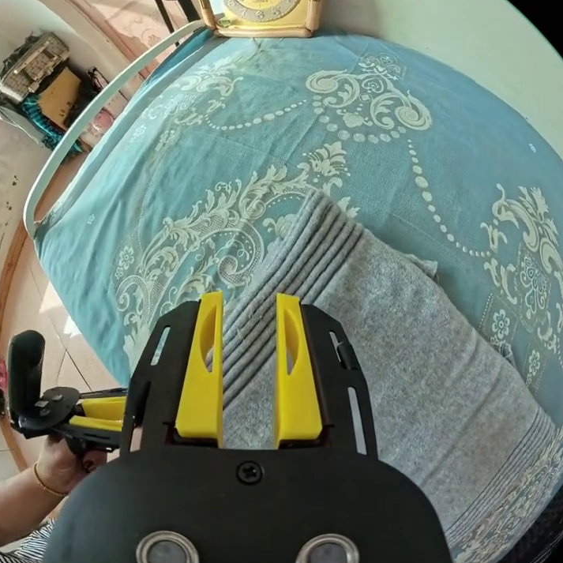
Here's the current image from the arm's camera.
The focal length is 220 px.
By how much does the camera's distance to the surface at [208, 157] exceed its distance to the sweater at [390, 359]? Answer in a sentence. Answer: The front-to-back separation from the sweater at [390, 359] back to the surface at [208, 157] is 12.0 cm.
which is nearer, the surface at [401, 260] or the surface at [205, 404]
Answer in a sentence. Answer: Measured from the camera, the closer of the surface at [401, 260] and the surface at [205, 404] is the surface at [205, 404].
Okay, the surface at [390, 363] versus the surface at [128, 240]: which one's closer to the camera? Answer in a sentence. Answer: Of the surface at [390, 363] and the surface at [128, 240], nearest the camera position is the surface at [390, 363].
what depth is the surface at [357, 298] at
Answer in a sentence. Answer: Judging by eye, the surface at [357, 298] is 21.4 cm from the camera.
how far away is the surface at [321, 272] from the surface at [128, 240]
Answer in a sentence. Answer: The real-world distance between the surface at [128, 240] and the surface at [321, 272] is approximately 30.9 cm.
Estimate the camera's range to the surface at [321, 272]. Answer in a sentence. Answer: From where the picture was taken, the surface at [321, 272] is about 21.1 cm away.
